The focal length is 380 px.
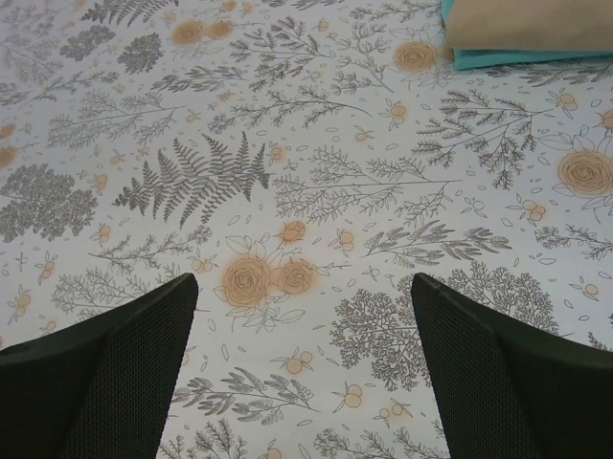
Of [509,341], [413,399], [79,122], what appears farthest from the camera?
[79,122]

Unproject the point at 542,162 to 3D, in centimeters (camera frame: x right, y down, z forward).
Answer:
(18.7, -5.7, 29.6)

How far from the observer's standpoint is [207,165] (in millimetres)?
357

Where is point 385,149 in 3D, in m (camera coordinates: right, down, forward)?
(0.068, -0.073, 0.328)

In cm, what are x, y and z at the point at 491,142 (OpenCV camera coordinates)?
(15.4, -7.7, 31.1)

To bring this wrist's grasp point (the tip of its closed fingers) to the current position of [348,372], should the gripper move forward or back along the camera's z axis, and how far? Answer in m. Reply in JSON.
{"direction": "forward", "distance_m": 0.117}

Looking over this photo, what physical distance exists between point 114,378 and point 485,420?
8.7 centimetres

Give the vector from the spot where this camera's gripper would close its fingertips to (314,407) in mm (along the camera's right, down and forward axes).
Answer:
(7, 103, 113)

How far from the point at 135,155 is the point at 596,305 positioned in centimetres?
41.2

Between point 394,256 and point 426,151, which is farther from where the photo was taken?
point 426,151

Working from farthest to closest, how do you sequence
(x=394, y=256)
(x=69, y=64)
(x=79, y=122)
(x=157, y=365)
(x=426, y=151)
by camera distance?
(x=69, y=64), (x=79, y=122), (x=426, y=151), (x=394, y=256), (x=157, y=365)

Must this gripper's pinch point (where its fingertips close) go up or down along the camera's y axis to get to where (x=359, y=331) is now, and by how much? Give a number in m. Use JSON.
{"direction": "down", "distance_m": 0.052}

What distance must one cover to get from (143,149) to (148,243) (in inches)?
4.18

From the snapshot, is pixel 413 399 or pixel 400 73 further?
pixel 400 73

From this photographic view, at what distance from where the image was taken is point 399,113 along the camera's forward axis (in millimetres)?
339

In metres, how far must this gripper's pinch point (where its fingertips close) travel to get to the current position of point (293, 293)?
0.149

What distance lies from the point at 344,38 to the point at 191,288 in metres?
0.340

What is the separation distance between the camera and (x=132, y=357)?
0.094 meters

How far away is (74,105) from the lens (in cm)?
42.6

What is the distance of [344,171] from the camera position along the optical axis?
32.7 centimetres

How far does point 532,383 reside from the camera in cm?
6.9

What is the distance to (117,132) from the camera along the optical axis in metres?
0.397

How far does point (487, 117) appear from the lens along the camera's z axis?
1.052 feet

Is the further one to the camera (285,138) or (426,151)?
(285,138)

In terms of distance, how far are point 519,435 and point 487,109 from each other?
31.2 cm

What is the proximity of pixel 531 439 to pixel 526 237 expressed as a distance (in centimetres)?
24.2

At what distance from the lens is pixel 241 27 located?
42.1 centimetres
